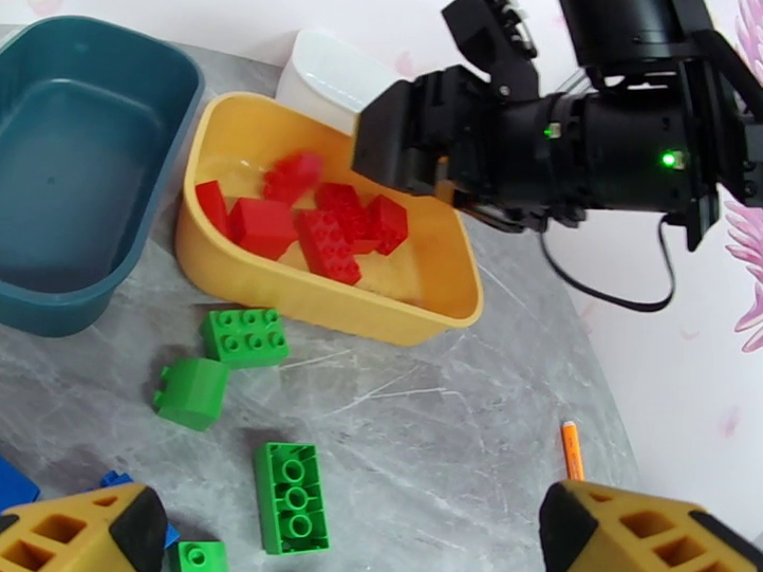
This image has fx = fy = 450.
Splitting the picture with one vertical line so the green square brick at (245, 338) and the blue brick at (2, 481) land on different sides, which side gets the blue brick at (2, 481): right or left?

Left

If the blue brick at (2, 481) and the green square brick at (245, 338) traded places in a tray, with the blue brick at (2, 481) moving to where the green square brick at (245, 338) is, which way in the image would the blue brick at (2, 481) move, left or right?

Right

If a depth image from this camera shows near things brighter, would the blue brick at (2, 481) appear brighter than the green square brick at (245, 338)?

Yes

